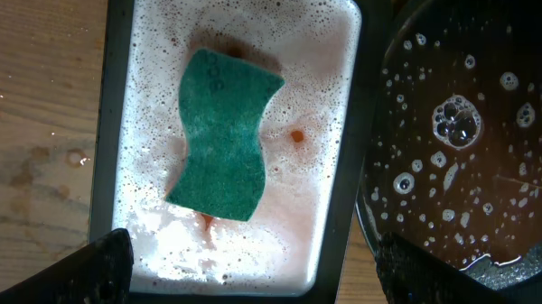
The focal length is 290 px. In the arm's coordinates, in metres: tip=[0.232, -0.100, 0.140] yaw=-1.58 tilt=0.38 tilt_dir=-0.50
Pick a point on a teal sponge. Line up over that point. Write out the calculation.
Teal sponge: pixel (226, 133)
Where the gripper would land: (221, 167)
Gap right in the image ≈ 0.004 m
Gap up in the image ≈ 0.025 m
Image right, in the arm's axes = (cos(yaw), sin(yaw)) = (cos(-1.58), sin(-1.58)) = (-0.009, -1.000)
Image up, in the arm's axes = (-sin(yaw), cos(yaw)) = (1.000, -0.009)
Move = gap right × image right + gap up × image up = 0.004 × (-0.009, -1.000) + 0.025 × (1.000, -0.009) = (0.025, -0.004) m
Target = tip + move = (0.232, -0.100) + (0.025, -0.004) = (0.257, -0.104) m
Distance to move = √(0.025² + (-0.004)²) = 0.025 m
Lined up before the move (within 0.02 m)? 0.025 ≥ 0.02, so no
